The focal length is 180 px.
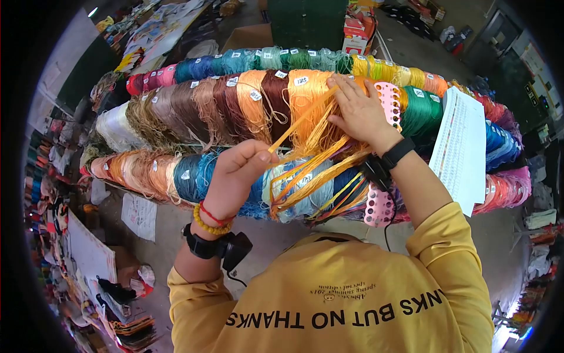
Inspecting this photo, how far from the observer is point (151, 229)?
1.28 m

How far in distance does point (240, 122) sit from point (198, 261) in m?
0.31

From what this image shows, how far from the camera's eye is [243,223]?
4.546 ft

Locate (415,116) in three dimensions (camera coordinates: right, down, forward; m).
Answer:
(0.273, -0.148, 0.333)

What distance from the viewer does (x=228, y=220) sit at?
0.24 meters

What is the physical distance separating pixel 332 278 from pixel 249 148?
0.20 meters

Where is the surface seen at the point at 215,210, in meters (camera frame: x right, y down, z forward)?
(-0.097, 0.035, 0.201)

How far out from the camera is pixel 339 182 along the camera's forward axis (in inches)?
12.82

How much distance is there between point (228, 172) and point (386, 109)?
31.6 cm

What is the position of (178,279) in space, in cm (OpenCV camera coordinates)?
(-19.4, 16.0, 21.7)

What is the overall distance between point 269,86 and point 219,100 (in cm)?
11.8

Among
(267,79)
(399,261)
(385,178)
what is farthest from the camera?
(267,79)

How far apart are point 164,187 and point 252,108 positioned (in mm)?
286

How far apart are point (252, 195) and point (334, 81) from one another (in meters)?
0.28

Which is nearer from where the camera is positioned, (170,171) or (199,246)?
(199,246)

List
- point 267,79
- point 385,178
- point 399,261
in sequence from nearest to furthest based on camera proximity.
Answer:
point 399,261 → point 385,178 → point 267,79

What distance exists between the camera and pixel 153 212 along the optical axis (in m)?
1.32

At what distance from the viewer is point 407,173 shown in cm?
23.9

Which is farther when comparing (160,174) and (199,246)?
(160,174)

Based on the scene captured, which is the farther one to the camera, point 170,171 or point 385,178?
point 170,171

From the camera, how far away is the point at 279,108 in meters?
0.35

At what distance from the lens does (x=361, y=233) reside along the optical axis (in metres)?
1.38

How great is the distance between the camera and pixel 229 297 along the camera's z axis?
0.26m
